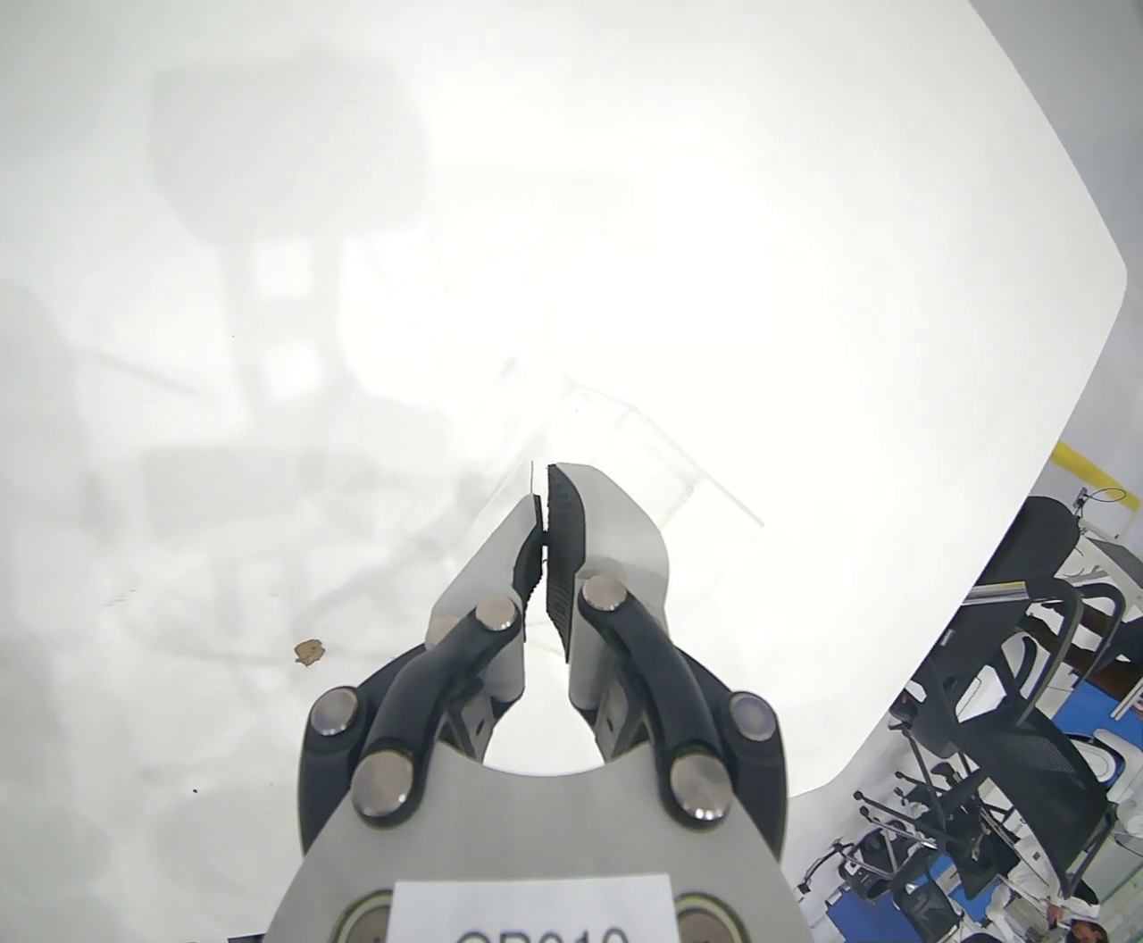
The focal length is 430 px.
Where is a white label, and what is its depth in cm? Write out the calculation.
Pixel: (585, 908)
Endpoints: (393, 908), (673, 908)
Apparent size = 673 - 393 = 280 px
Actual size ≈ 3.2 cm
Distance from the camera = focal length · actual size / apparent size = 430 · 3.2 / 280 = 4.9 cm
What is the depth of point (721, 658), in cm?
29.0
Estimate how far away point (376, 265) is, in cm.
13.3
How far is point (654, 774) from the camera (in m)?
0.06
